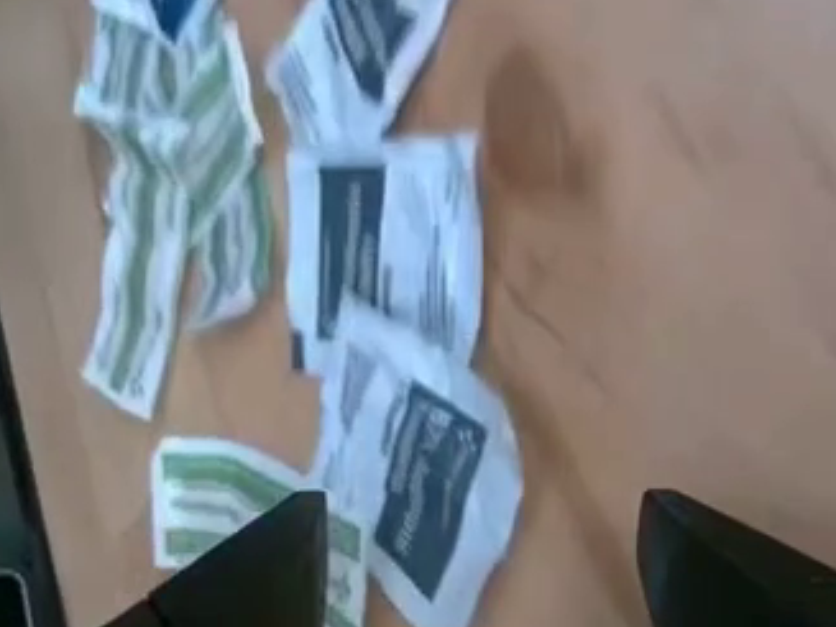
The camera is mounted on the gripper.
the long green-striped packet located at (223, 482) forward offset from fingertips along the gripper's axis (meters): 0.090
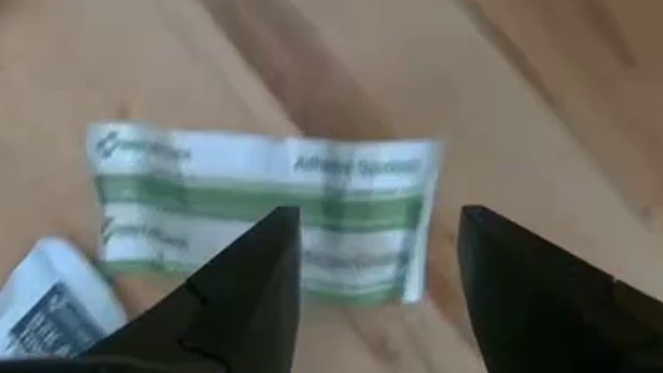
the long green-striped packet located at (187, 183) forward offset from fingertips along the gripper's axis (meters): 0.026
